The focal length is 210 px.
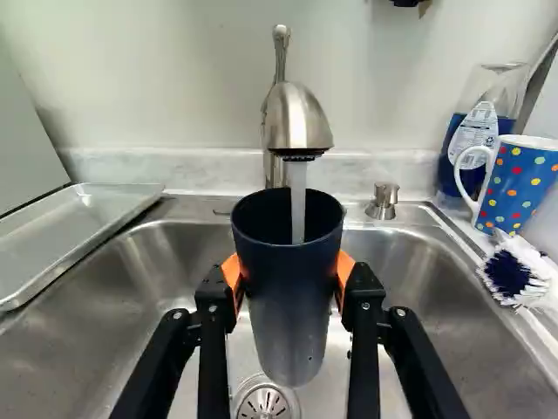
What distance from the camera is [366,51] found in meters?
0.358

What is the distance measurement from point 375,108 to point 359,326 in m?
0.417

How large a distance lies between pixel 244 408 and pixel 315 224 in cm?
35.6

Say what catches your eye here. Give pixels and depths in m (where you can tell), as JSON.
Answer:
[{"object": "drain", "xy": [265, 401], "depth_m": 0.333}, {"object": "water", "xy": [297, 204]}, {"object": "cup", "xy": [292, 305]}, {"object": "faucet", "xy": [297, 119]}, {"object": "sink", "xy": [444, 305], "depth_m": 0.292}]

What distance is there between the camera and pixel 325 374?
35.0cm

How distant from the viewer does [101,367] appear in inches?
11.82

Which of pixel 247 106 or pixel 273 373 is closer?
pixel 273 373

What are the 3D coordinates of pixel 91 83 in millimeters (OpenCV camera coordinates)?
(-400, -274, 416)

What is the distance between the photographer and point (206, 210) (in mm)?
416

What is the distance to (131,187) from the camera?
47.1 centimetres

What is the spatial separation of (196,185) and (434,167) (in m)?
0.515

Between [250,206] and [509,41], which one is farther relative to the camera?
[509,41]

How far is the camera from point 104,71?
1.323ft

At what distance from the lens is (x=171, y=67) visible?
1.287ft

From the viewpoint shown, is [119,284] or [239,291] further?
[119,284]

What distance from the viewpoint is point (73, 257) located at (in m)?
0.272

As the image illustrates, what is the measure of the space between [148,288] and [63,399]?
7.00 inches

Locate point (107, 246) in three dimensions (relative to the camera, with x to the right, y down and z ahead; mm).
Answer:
(-284, 47, 327)
